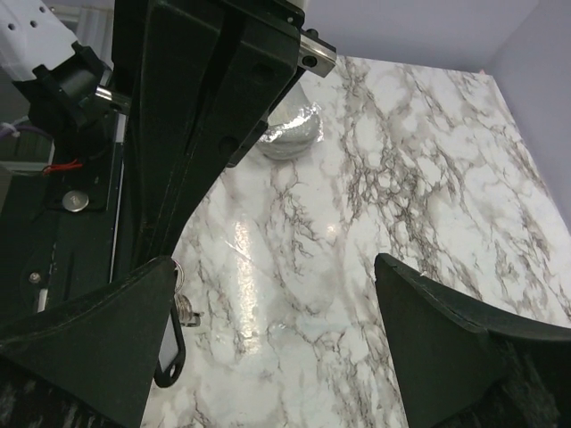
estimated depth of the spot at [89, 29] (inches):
22.7
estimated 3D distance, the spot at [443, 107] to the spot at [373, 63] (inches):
6.5
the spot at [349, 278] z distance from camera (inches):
19.0
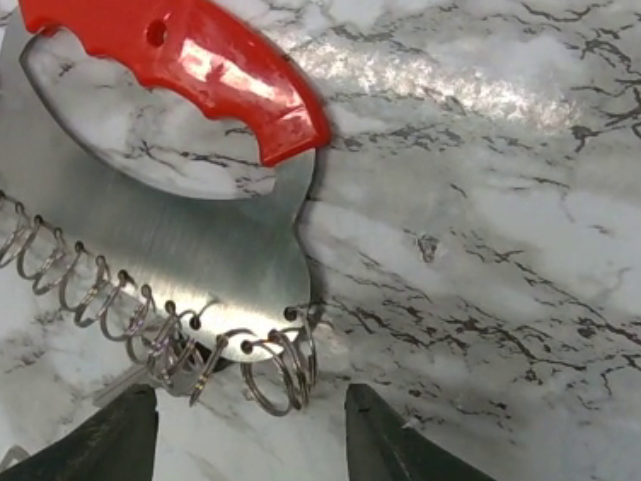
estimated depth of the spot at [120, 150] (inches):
8.3
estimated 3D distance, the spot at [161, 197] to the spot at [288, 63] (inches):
2.2
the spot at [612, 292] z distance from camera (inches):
6.1
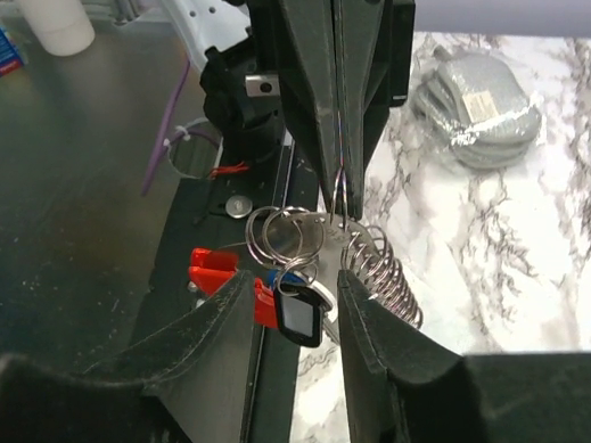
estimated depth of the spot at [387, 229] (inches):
18.9
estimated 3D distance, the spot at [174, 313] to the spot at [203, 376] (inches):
15.0
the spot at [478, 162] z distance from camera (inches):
19.7
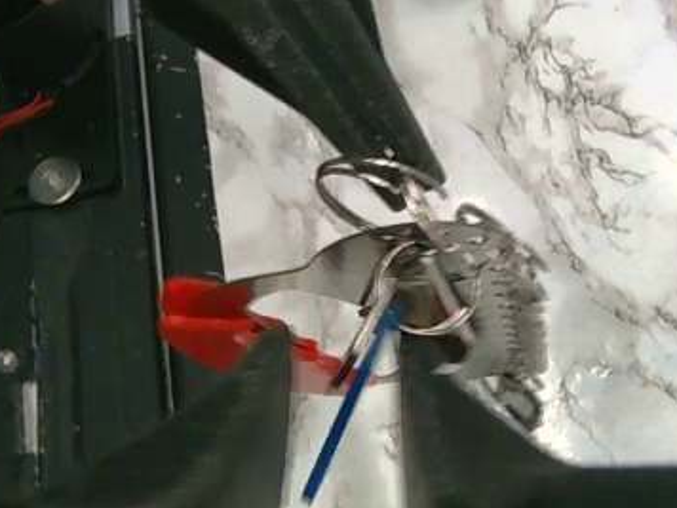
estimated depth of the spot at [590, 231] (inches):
14.2
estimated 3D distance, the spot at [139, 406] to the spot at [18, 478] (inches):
2.5
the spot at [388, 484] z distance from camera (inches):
13.0
